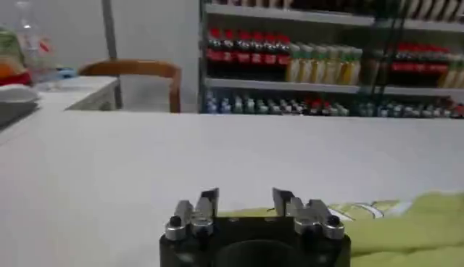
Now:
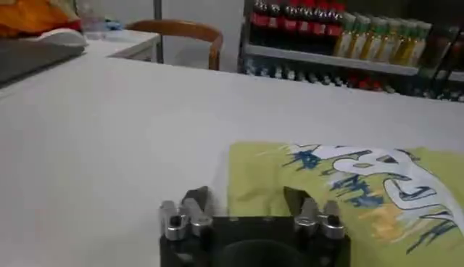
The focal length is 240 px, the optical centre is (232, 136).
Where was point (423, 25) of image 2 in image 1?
[355, 51]
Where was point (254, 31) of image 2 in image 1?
[211, 65]
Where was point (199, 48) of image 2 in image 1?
[159, 84]
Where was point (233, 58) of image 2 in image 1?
[194, 92]
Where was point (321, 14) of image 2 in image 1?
[270, 46]
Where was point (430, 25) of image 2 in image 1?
[361, 50]
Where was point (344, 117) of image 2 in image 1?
[301, 146]
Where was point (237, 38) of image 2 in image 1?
[195, 72]
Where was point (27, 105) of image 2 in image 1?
out of view
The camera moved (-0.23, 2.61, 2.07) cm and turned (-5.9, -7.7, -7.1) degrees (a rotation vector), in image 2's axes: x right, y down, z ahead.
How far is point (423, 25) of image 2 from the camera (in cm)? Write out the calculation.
Match in image 1: (355, 51)
Lens distortion: small
Without the rotation = (355, 51) rotated by (5.9, 7.7, 7.1) degrees = (418, 33)
Parallax in y = 33 - 25 = 8 px, too small to triangulate
Estimated depth ~ 114.1 cm
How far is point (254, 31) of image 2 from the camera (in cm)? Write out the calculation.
Match in image 1: (211, 65)
Lens distortion: small
Without the rotation = (211, 65) rotated by (5.9, 7.7, 7.1) degrees = (254, 37)
Parallax in y = 37 - 31 = 6 px, too small to triangulate
Estimated depth ~ 123.2 cm
